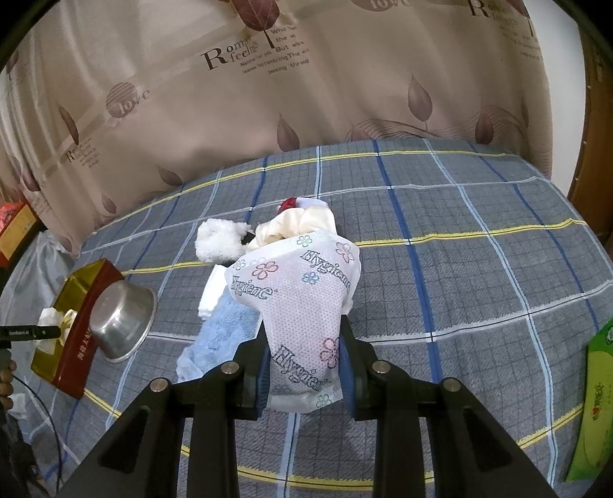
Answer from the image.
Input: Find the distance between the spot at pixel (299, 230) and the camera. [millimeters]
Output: 214
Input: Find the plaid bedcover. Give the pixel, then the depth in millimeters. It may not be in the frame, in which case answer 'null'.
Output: (462, 238), 222 mm
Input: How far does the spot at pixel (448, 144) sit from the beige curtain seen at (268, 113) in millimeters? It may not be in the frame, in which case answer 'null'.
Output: 350
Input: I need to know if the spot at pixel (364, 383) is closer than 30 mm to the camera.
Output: No
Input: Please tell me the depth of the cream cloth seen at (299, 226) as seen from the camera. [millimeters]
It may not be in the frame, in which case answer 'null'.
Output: 216
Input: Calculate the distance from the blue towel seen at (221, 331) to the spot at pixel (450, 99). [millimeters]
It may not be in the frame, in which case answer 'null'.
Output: 522
